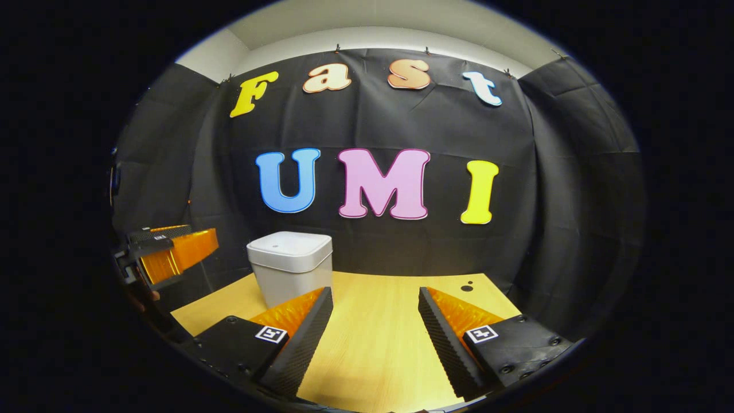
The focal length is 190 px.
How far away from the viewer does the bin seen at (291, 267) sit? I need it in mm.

around 378 millimetres

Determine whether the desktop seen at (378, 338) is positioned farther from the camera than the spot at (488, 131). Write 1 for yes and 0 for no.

0

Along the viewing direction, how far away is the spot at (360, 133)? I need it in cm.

around 67.5 centimetres

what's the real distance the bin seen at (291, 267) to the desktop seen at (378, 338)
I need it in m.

around 0.313 metres

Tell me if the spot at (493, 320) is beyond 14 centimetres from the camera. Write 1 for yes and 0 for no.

0

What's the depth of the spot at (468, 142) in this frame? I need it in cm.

around 63.2 centimetres

